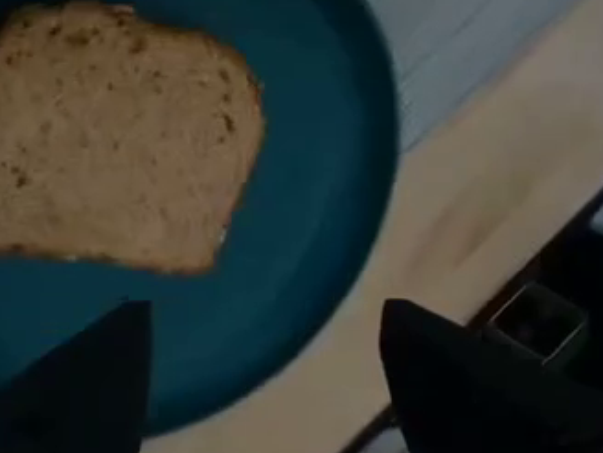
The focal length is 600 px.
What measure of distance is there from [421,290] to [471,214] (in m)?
0.056

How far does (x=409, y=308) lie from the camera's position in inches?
4.06

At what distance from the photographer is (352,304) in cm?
35.8

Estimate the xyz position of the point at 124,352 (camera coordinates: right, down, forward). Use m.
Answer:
(-0.024, 0.017, 0.080)

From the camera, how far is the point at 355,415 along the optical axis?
0.414m

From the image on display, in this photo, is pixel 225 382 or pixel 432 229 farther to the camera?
pixel 432 229

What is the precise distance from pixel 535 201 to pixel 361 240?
0.194m

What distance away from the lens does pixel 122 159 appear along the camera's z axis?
0.207 metres

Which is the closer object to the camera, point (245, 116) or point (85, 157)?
point (85, 157)

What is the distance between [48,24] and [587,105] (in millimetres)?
349

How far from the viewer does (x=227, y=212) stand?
24.7 centimetres

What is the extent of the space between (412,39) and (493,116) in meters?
0.089

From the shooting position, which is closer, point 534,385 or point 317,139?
point 534,385

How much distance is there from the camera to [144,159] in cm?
21.3

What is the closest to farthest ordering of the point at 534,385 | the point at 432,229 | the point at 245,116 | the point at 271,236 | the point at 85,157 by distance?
1. the point at 534,385
2. the point at 85,157
3. the point at 245,116
4. the point at 271,236
5. the point at 432,229

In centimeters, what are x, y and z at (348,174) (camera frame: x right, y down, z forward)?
(2.0, -2.4, 27.8)

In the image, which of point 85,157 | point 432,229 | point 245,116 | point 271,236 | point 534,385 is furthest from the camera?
point 432,229

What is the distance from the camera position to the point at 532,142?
1.277ft

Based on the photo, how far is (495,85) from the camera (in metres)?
0.345

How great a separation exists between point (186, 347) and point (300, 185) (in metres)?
0.091

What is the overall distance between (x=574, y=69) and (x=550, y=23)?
0.045 metres

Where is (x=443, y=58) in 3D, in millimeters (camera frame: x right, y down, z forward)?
(70, -85, 311)

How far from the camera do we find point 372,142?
26.9 cm
